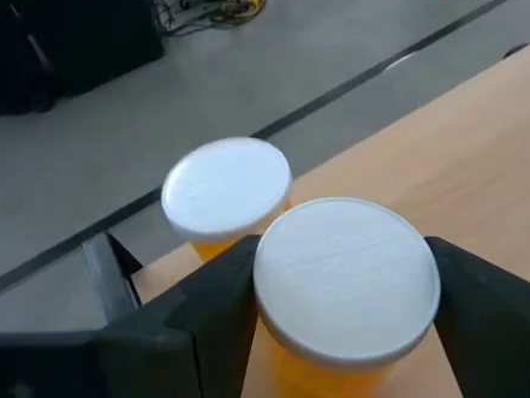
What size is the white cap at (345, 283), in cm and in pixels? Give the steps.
Real size: about 4.4 cm
Endpoints: (254, 283), (439, 283)
Apparent size = 439 - 254 = 185 px
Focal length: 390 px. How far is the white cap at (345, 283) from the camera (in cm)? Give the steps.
Depth = focal length * real size / apparent size = 390 * 4.4 / 185 = 9.3 cm
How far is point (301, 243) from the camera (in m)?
0.097
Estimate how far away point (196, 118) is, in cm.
192.3
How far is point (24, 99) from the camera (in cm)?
209.2
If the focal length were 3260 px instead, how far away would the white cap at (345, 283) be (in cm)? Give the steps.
Depth = focal length * real size / apparent size = 3260 * 4.4 / 185 = 77.5 cm
